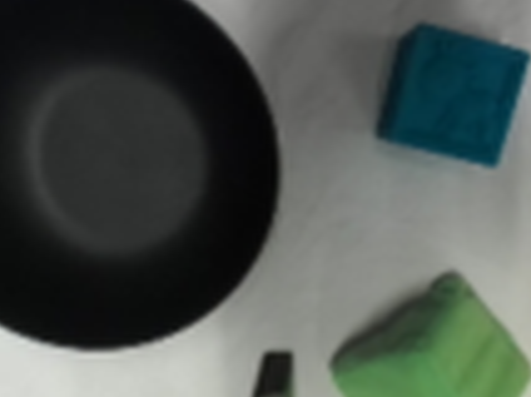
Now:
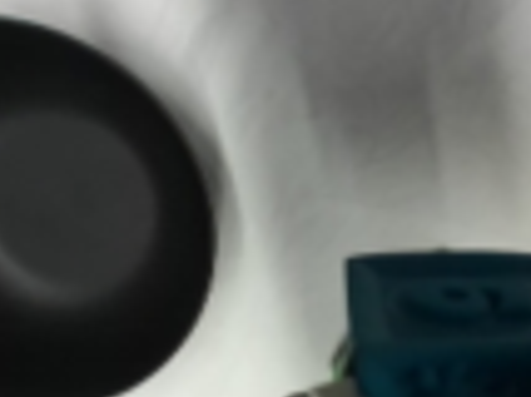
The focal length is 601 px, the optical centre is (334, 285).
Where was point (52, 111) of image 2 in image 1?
[127, 74]
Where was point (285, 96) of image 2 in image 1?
[343, 107]
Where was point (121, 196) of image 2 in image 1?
[171, 165]
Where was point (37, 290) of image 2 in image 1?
[67, 238]
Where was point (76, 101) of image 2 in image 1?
[153, 70]
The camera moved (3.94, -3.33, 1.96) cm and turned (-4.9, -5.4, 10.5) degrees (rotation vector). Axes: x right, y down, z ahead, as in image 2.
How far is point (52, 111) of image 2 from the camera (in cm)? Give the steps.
Same point in image 1: (127, 74)
Lens distortion: small
Corrected for the turn = (127, 74) rotated by (4.9, 5.4, -10.5) degrees = (144, 59)
Parallax in x = 144 − 52 = 92 px
Pixels from centre = 144 − 334 = -190 px
Depth = (focal length × move right − pixels from centre × move ahead) ÷ parallax = (601 × 3.94 − (-190) × 1.96) ÷ 92 = (2367.94 − (-372.4)) ÷ 92 = 2740.34 ÷ 92 = 29.8 cm
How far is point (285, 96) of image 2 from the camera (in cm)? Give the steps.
Same point in image 1: (343, 107)
Lens distortion: small
Corrected for the turn = (343, 107) rotated by (4.9, 5.4, -10.5) degrees = (362, 45)
Parallax in x = 362 − 285 = 77 px
Pixels from centre = 362 − 334 = 28 px
Depth = (focal length × move right − pixels from centre × move ahead) ÷ parallax = (601 × 3.94 − 28 × 1.96) ÷ 77 = (2367.94 − 54.88) ÷ 77 = 2313.06 ÷ 77 = 30.0 cm
